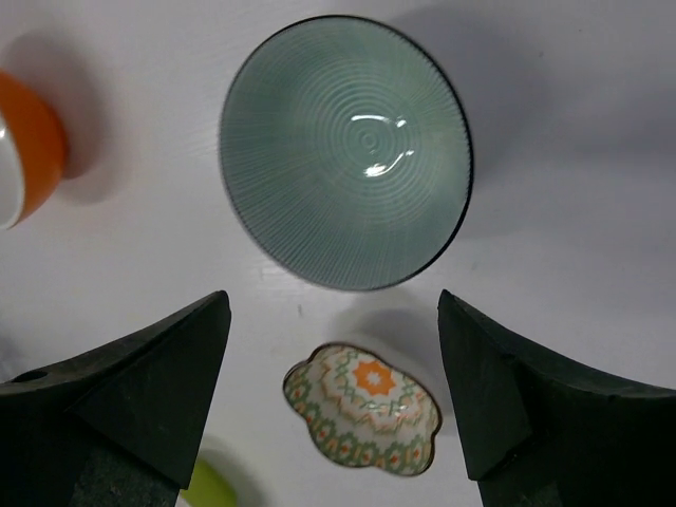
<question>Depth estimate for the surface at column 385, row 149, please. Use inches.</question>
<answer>8.5 inches</answer>
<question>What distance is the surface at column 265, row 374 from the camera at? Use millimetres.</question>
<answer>322 millimetres</answer>
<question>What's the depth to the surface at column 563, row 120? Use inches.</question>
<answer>7.2 inches</answer>
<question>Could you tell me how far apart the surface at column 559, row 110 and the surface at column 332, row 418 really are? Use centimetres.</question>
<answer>22.4 centimetres</answer>
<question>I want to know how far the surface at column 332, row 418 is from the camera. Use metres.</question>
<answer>0.276 metres</answer>
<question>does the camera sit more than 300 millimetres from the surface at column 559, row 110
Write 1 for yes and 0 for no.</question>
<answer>0</answer>
